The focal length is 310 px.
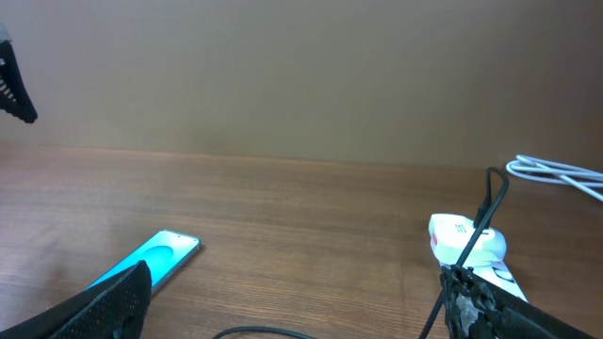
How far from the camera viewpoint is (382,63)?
21.37 inches

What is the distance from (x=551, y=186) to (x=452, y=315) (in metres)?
0.593

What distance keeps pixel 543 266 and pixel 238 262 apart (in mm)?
362

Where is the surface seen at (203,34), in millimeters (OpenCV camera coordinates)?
(-178, -250, 566)

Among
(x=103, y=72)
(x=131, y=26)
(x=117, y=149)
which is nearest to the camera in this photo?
(x=131, y=26)

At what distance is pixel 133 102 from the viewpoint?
2.124 feet

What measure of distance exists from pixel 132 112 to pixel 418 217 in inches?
23.94

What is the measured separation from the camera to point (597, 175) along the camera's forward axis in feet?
1.746

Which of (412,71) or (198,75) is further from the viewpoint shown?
(198,75)

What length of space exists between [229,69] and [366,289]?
46.2cm

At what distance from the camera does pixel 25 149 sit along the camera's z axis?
0.705 metres

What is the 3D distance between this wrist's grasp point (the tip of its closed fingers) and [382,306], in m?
0.254

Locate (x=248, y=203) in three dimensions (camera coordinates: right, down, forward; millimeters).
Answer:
(-80, 56, 486)

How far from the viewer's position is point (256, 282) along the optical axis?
0.338 metres

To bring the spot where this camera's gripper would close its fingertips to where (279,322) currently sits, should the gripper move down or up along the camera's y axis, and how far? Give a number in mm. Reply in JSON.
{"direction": "down", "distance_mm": 113}

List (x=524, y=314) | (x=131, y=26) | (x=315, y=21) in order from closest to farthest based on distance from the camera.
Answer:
(x=524, y=314) → (x=315, y=21) → (x=131, y=26)

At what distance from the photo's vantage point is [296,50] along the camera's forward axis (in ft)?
1.819

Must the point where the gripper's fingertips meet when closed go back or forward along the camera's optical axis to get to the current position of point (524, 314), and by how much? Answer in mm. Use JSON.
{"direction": "back", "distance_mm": 31}

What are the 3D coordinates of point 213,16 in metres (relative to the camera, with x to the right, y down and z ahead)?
(-0.154, -0.276, 0.551)

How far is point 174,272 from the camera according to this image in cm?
35.2

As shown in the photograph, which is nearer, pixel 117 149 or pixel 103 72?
pixel 103 72

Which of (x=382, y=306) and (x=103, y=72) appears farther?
(x=103, y=72)

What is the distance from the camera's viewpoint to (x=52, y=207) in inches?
18.78

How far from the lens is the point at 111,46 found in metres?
0.603

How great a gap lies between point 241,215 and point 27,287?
9.97 inches

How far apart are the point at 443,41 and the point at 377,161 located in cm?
24.4

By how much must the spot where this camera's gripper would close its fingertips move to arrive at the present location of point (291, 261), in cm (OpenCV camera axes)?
(-0.8, 7.7, 27.4)
